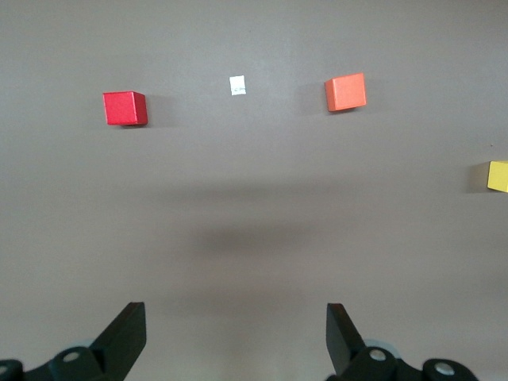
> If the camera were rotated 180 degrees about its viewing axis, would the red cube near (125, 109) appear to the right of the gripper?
Yes.
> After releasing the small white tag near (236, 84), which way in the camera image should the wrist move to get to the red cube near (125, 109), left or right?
Left.
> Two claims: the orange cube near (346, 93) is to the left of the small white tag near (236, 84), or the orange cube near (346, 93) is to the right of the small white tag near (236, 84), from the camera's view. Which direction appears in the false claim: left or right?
Left.
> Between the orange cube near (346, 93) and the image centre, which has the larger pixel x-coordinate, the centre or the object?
The object.
